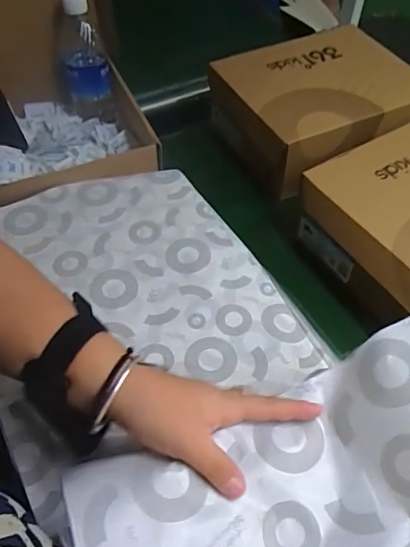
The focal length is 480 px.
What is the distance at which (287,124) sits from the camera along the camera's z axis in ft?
2.184

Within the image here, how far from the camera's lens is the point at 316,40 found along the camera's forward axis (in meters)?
0.763

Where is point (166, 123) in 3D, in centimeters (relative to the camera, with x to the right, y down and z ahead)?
(-6.5, -25.7, 83.7)

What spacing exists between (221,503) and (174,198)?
356mm

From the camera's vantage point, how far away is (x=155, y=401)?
31.3cm

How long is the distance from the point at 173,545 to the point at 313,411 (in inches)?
4.93

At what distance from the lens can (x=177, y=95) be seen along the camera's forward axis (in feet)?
3.026

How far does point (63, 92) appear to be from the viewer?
2.279ft

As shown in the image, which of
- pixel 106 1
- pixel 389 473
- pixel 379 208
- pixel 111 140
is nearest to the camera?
pixel 389 473

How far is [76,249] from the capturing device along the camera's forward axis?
1.679 ft

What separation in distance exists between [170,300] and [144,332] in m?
0.042

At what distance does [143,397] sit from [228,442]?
0.065m

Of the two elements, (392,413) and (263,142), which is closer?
(392,413)

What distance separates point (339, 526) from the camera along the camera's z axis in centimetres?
29.3

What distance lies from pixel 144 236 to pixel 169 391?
0.809 ft

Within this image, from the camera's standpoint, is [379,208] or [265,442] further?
[379,208]

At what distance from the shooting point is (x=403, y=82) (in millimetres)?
706

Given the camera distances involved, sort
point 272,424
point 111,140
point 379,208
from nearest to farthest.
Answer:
point 272,424 → point 379,208 → point 111,140

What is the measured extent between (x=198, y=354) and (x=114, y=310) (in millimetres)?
93

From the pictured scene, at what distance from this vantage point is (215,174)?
2.444 feet

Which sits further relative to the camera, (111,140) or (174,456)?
(111,140)

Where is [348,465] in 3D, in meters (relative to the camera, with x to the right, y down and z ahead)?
(0.094, 0.126, 0.316)

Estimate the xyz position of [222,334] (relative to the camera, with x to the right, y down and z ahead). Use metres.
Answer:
(0.017, 0.058, 0.464)
